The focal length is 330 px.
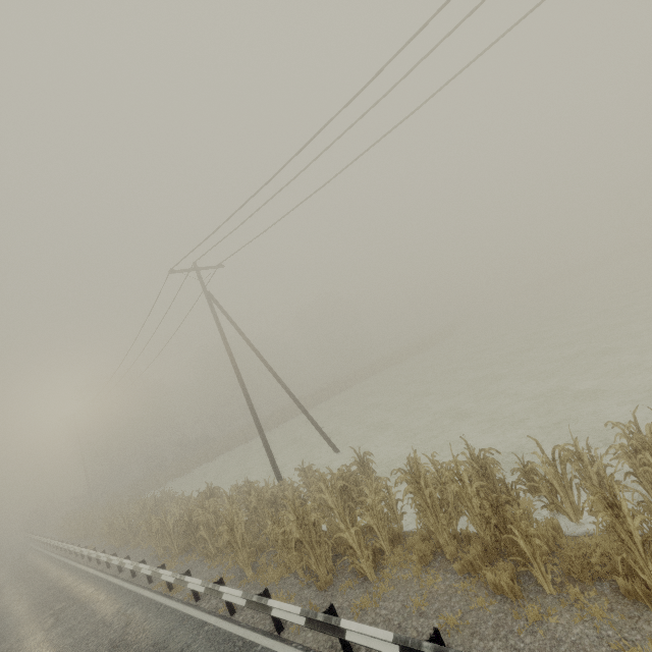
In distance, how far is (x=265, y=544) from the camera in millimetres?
10305

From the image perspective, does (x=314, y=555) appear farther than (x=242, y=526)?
No

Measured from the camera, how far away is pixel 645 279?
29.4 m

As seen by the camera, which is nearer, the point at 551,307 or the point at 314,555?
the point at 314,555

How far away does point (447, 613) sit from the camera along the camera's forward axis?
541 cm

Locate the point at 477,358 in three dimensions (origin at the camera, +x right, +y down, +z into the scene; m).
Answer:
(13.43, 2.85, 28.94)

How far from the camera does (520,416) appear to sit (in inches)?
529

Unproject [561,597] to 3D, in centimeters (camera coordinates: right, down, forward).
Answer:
(356, 410, 492)

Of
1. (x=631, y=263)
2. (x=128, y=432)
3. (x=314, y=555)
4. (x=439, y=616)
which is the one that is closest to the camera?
(x=439, y=616)

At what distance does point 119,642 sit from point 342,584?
6.52 meters

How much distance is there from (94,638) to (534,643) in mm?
11653

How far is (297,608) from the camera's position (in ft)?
18.7

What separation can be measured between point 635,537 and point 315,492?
8.43 meters

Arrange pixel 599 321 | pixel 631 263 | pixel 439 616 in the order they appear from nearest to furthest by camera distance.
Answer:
pixel 439 616
pixel 599 321
pixel 631 263

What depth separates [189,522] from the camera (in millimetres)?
12836

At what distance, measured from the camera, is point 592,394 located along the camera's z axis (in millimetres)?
12438

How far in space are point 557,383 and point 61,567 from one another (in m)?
28.7

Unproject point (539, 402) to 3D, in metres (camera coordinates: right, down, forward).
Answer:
(9.09, 3.28, 13.88)

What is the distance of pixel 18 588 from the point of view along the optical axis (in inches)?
723

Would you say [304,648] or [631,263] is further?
[631,263]
